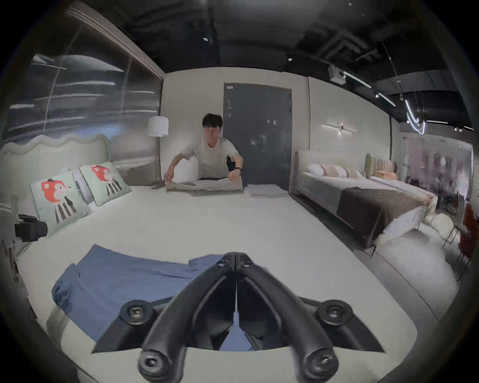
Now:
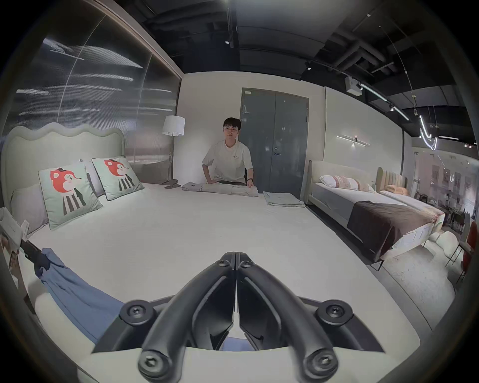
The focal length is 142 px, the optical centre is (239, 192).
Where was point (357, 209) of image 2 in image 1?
[346, 196]
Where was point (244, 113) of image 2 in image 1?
[228, 108]
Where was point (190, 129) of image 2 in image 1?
[175, 128]
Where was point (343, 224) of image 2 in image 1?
[333, 212]
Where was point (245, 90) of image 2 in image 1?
[227, 85]
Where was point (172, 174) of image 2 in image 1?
[160, 174]
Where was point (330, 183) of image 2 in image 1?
[317, 172]
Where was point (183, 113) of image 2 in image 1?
[167, 112]
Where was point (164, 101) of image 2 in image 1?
[147, 102]
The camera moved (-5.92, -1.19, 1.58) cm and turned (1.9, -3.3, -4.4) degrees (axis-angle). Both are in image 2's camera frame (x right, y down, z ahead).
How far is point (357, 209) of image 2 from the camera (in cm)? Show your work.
In image 1: (346, 196)
Lens distortion: too large to triangulate
Estimated depth: about 126.6 cm
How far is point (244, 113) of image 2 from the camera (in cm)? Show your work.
In image 1: (228, 108)
Lens distortion: too large to triangulate
Estimated depth: about 253.5 cm
